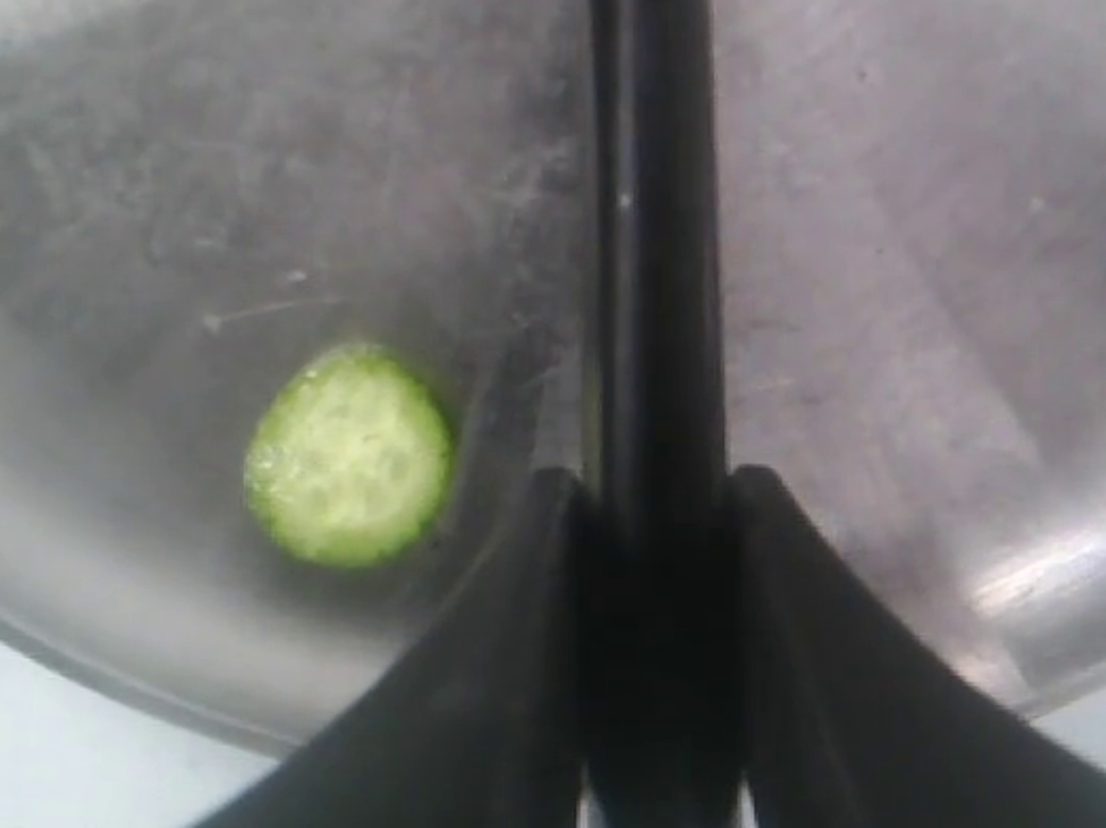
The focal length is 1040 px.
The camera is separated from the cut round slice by 12.8 cm.
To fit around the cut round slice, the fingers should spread 2.7 cm.
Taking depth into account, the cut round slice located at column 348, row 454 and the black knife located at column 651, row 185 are 5.1 cm apart.
